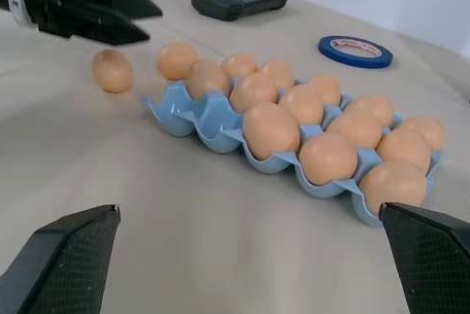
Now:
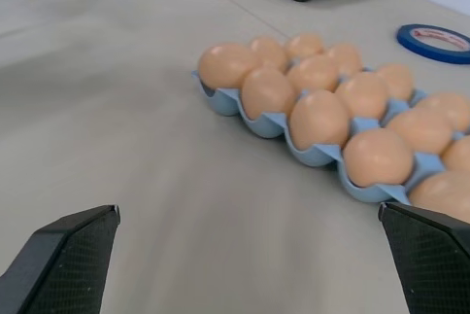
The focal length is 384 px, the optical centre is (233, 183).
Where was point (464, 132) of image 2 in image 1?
[389, 127]
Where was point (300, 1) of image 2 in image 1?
[228, 21]
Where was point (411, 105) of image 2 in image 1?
[342, 109]
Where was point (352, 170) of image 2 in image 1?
[309, 172]
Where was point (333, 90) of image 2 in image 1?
[277, 103]
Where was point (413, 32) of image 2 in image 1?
[332, 43]
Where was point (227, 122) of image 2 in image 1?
[183, 142]
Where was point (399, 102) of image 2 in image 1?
[333, 108]
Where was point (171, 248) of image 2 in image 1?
[159, 263]
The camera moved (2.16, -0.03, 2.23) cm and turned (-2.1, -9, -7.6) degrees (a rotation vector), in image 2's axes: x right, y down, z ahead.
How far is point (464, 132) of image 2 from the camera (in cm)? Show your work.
Same point in image 1: (389, 127)
Lens distortion: small
Corrected for the turn = (389, 127) rotated by (2.1, 9, 7.6) degrees = (473, 135)
Shift in x = 473 − 464 = 9 px, too small to triangulate
Depth ≈ 29.4 cm
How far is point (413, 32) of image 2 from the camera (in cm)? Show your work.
Same point in image 1: (332, 43)
Lens distortion: small
Corrected for the turn = (332, 43) rotated by (2.1, 9, 7.6) degrees = (422, 38)
Shift in x = 422 − 413 = 9 px, too small to triangulate
Depth ≈ 54.5 cm
